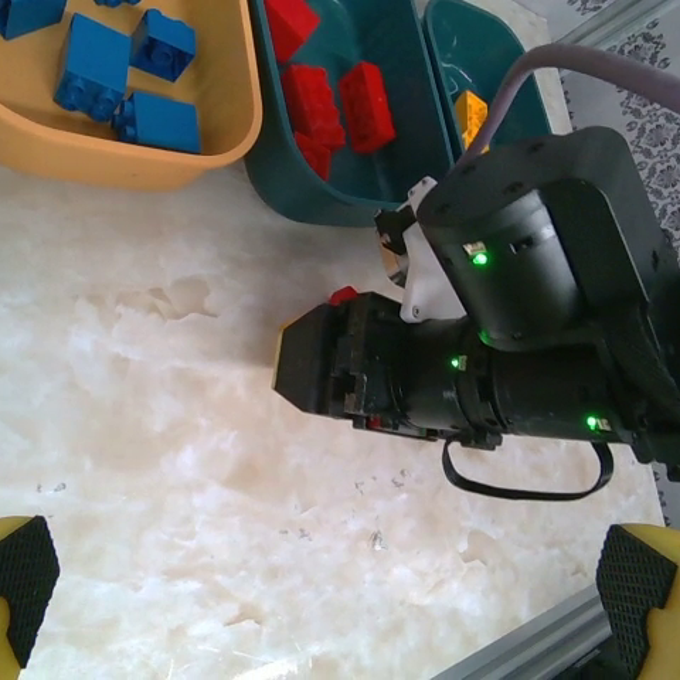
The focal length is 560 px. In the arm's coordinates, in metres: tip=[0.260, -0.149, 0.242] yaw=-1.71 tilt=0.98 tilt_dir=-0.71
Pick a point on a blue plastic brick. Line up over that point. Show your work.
Blue plastic brick: at (97, 50)
Where the gripper would land: (26, 532)
Error right in the picture: about -0.014 m, after correcting for the viewing angle (in raw pixels, the point is right of the landing spot)
Error up in the picture: about 0.250 m
Picture right, in the arm's axes = (cos(yaw), sin(yaw)) = (cos(-1.71), sin(-1.71)) = (-0.139, -0.990)
Picture up, in the arm's axes = (-sin(yaw), cos(yaw)) = (0.990, -0.139)
Move = error right * picture right + error up * picture up = -0.014 * (-0.139, -0.990) + 0.250 * (0.990, -0.139) = (0.249, -0.021) m
New position = tip + move = (0.260, -0.149) + (0.249, -0.021) = (0.509, -0.170) m
Length of the move = sqrt(0.249^2 + (-0.021)^2) = 0.250 m
Lined up to begin with (within 0.02 m)? 0.250 >= 0.02, so no
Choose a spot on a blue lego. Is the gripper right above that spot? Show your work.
Blue lego: at (163, 38)
Where the gripper would land: (26, 532)
Error right in the picture: about 0.021 m
Error up in the picture: about 0.283 m
Picture right, in the arm's axes = (cos(yaw), sin(yaw)) = (cos(-1.71), sin(-1.71)) = (-0.139, -0.990)
Picture up, in the arm's axes = (-sin(yaw), cos(yaw)) = (0.990, -0.139)
Move = error right * picture right + error up * picture up = 0.021 * (-0.139, -0.990) + 0.283 * (0.990, -0.139) = (0.277, -0.060) m
New position = tip + move = (0.260, -0.149) + (0.277, -0.060) = (0.537, -0.209) m
Length of the move = sqrt(0.277^2 + (-0.060)^2) = 0.283 m
Lined up (within 0.02 m)? 0.283 >= 0.02, so no
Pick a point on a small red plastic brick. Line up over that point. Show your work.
Small red plastic brick: at (367, 114)
Where the gripper would land: (26, 532)
Error right in the picture: about 0.191 m
Error up in the picture: about 0.320 m
Picture right, in the arm's axes = (cos(yaw), sin(yaw)) = (cos(-1.71), sin(-1.71)) = (-0.139, -0.990)
Picture up, in the arm's axes = (-sin(yaw), cos(yaw)) = (0.990, -0.139)
Move = error right * picture right + error up * picture up = 0.191 * (-0.139, -0.990) + 0.320 * (0.990, -0.139) = (0.290, -0.234) m
New position = tip + move = (0.260, -0.149) + (0.290, -0.234) = (0.550, -0.383) m
Length of the move = sqrt(0.290^2 + (-0.234)^2) = 0.373 m
Lined up to begin with (within 0.02 m)? 0.373 >= 0.02, so no
